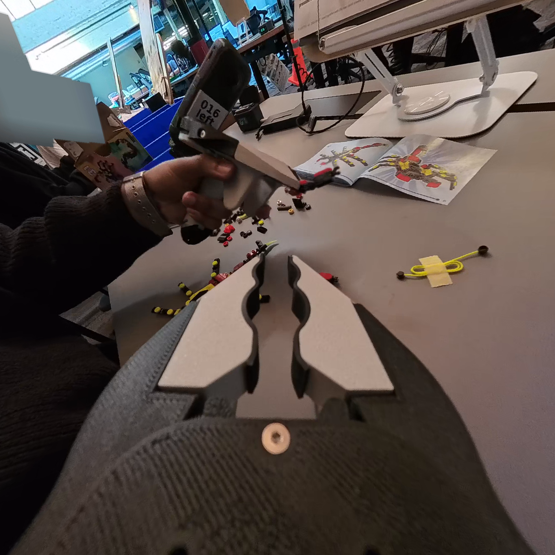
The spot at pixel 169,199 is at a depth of 27cm.
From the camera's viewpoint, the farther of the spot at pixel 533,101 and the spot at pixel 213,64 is the spot at pixel 533,101.
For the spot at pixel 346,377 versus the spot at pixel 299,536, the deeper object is the spot at pixel 346,377.
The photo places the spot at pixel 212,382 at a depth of 6cm.
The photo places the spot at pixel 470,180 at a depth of 26cm.
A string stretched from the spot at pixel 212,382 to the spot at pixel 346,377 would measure 4cm.
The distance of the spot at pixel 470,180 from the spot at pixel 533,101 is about 17cm.
